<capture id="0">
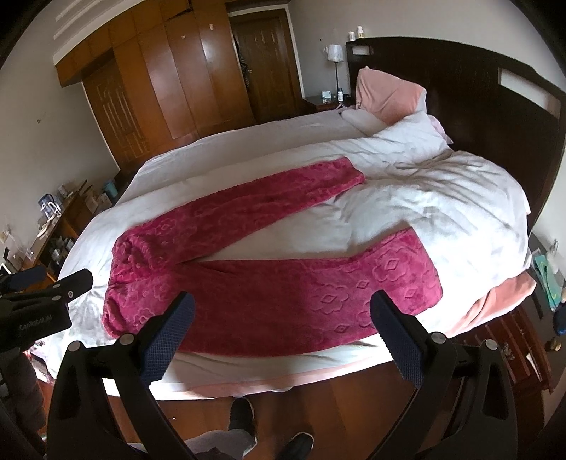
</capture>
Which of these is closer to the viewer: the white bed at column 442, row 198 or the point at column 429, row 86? white bed at column 442, row 198
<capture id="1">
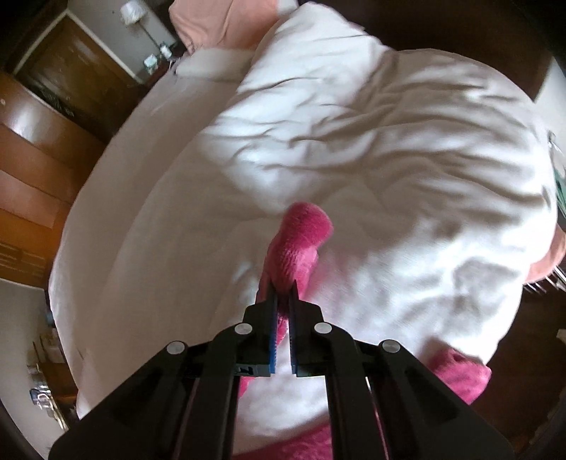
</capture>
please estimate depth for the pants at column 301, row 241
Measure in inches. 4.8
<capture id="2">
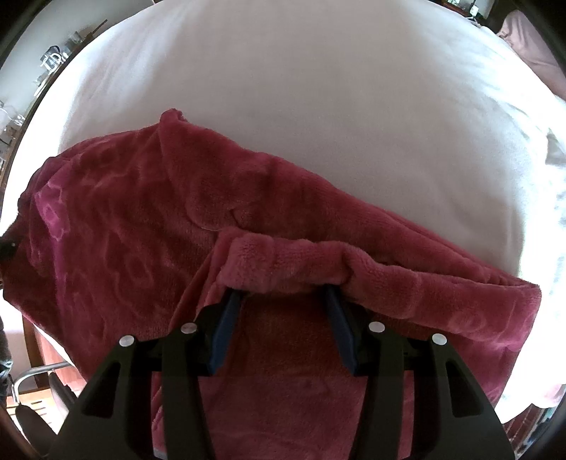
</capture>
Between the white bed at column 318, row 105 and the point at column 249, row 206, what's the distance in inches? 3.7
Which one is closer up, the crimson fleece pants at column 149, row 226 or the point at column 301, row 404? point at column 301, row 404
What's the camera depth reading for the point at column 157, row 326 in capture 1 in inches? 13.2
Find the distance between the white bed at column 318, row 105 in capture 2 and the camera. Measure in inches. 5.5
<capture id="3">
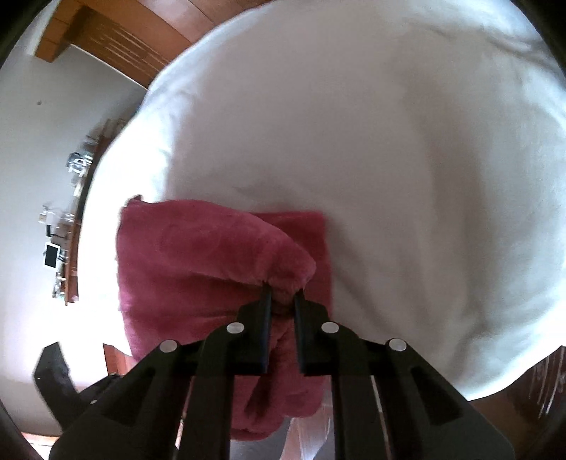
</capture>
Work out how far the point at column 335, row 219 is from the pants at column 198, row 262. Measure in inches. 4.9
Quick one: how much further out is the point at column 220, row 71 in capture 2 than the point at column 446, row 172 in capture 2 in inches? 1.5
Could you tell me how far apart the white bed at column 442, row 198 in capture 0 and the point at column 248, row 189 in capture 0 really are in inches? 23.3
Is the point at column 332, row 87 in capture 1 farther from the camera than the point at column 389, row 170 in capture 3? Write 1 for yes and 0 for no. 1
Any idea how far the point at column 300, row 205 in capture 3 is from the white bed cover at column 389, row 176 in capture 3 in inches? 3.6
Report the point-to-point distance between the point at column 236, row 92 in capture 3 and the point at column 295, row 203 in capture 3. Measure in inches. 9.0
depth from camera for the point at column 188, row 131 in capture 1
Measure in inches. 25.9
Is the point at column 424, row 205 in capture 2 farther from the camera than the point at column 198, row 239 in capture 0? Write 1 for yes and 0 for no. 0
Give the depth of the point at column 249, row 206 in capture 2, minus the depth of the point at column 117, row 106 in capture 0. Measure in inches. -89.0
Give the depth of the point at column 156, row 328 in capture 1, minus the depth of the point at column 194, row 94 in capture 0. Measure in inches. -75.4
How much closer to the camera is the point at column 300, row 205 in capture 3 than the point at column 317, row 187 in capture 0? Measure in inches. 18.0
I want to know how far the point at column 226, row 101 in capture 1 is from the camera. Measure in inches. 25.2
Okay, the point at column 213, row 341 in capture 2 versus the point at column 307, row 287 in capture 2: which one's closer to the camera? point at column 213, row 341 in capture 2
